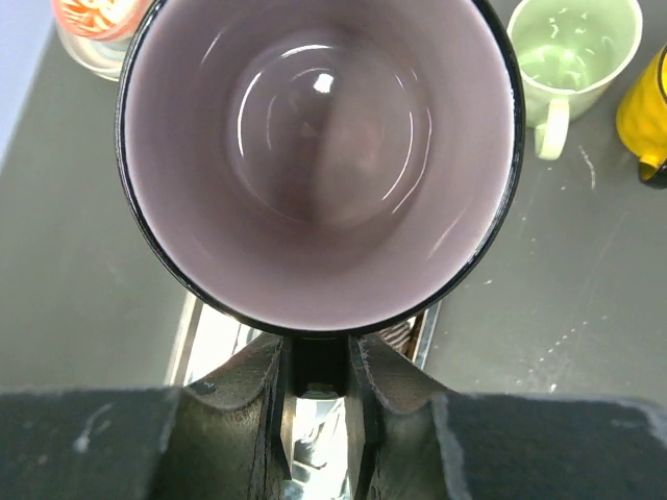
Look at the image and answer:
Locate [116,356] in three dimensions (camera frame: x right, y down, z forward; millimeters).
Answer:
(-255, 121, 476)

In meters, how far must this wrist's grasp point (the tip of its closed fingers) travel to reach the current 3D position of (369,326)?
0.055

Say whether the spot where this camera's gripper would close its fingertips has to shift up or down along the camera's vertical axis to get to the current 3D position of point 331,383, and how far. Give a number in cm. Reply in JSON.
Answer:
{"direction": "down", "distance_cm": 1.8}

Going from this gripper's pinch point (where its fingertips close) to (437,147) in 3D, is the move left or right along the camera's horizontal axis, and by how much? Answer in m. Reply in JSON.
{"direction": "right", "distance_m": 0.033}

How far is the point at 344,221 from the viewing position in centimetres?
13.0

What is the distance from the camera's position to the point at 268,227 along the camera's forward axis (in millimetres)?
125

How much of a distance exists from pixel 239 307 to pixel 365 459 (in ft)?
0.141

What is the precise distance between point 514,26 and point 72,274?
53.7cm

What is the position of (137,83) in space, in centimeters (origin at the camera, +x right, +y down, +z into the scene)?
(-4.2, -3.6, 8.6)

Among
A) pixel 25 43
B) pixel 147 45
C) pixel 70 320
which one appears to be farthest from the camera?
pixel 25 43

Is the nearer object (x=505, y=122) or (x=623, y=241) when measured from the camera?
(x=505, y=122)

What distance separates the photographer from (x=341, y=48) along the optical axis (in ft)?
0.395

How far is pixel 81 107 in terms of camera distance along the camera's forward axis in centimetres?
51.4

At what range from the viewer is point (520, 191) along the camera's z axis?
37.3cm

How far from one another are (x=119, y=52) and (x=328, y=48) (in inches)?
18.64

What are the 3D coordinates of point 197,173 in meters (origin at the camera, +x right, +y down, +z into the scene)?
(-0.037, -0.022, 0.110)

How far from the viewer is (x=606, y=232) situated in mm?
352

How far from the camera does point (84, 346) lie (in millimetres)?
489

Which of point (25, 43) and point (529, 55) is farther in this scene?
point (25, 43)

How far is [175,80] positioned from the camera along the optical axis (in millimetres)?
97

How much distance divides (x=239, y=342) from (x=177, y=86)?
0.368 m

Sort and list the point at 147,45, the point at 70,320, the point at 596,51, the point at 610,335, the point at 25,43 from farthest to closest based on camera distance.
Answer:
the point at 25,43 → the point at 70,320 → the point at 610,335 → the point at 596,51 → the point at 147,45

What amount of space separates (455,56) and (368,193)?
1.84 inches

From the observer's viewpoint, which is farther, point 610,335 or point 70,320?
point 70,320

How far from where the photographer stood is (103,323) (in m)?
0.484

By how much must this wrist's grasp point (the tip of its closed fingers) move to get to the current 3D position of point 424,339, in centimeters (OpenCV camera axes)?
(8.9, 5.9, 23.1)

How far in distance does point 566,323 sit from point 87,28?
56.3 cm
